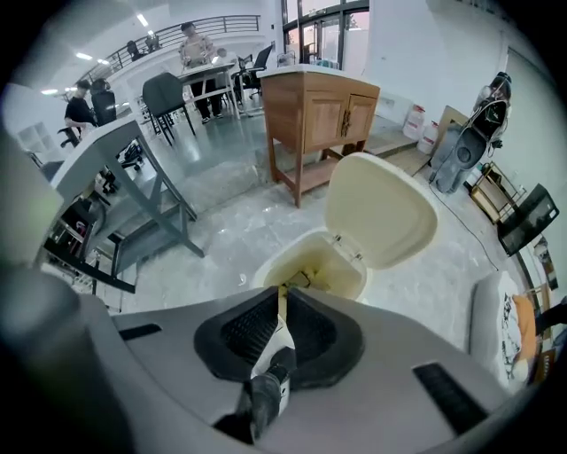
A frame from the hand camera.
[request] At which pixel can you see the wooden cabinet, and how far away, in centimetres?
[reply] (319, 110), 47cm
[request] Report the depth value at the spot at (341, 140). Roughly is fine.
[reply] 66cm.
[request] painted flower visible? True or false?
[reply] False.
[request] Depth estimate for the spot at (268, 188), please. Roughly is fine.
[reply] 108cm.
